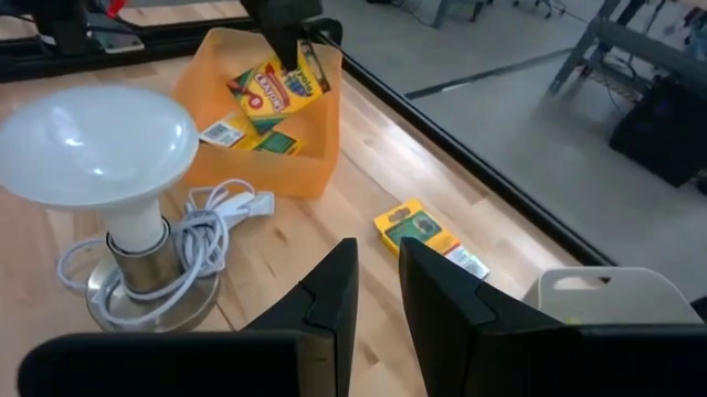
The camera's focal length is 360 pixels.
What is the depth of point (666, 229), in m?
1.865
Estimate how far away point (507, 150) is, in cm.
208.2
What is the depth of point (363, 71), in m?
0.611
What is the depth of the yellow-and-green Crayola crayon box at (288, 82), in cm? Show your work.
Real span ~ 10.9 cm
Opposite edges: (243, 109), (320, 64)
Apparent span = sqrt((320 - 243)**2 + (109 - 64)**2) = 89 px
Distance from the camera = focal length * real span / apparent span = 360 * 10.9 / 89 = 44.1 cm
